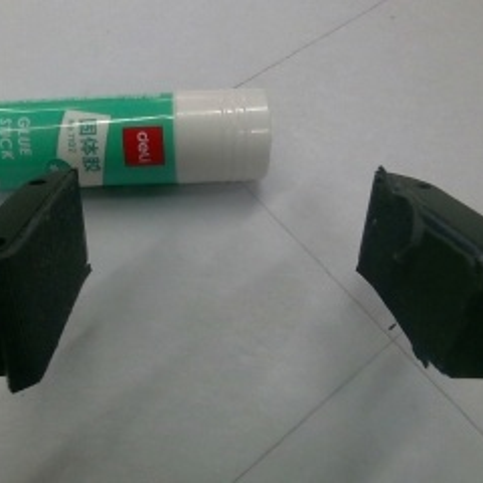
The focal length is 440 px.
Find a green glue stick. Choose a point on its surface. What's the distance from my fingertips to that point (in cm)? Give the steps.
Where the fingertips would meet: pixel (214, 222), depth: about 10.8 cm
Green glue stick: pixel (190, 135), depth: about 11.8 cm
Ahead = object depth - fingertip depth = 11.8 - 10.8 = 1.0 cm
Right of the fingertips: about -0.6 cm
Down from the fingertips: about -2.4 cm
Distance = sqrt(ahead^2 + right^2 + down^2) = sqrt(1.0^2 + (-0.6)^2 + (-2.4)^2) = 2.7 cm
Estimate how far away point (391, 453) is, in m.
0.103
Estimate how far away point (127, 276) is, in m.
0.124
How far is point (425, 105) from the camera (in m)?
0.149
